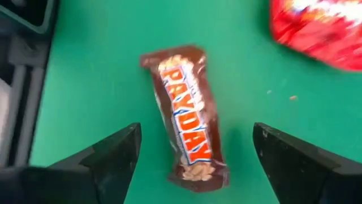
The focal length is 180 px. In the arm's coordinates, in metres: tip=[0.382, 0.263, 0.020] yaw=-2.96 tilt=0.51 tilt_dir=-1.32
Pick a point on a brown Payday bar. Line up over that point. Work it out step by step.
Brown Payday bar: pixel (186, 118)
Going straight down, the gripper lands at: (197, 131)
Error right in the image ≈ -0.007 m
Error up in the image ≈ 0.007 m
Image right, in the arm's axes = (cos(yaw), sin(yaw)) = (cos(-2.96), sin(-2.96)) = (-0.984, -0.181)
Image up, in the arm's axes = (-sin(yaw), cos(yaw)) = (0.181, -0.984)
Move = error right × image right + error up × image up = -0.007 × (-0.984, -0.181) + 0.007 × (0.181, -0.984) = (0.008, -0.006) m
New position = tip + move = (0.382, 0.263) + (0.008, -0.006) = (0.390, 0.257) m
Distance to move = √(0.008² + (-0.006)²) = 0.010 m
Lined up before the move (within 0.02 m)? 0.010 < 0.02, so yes
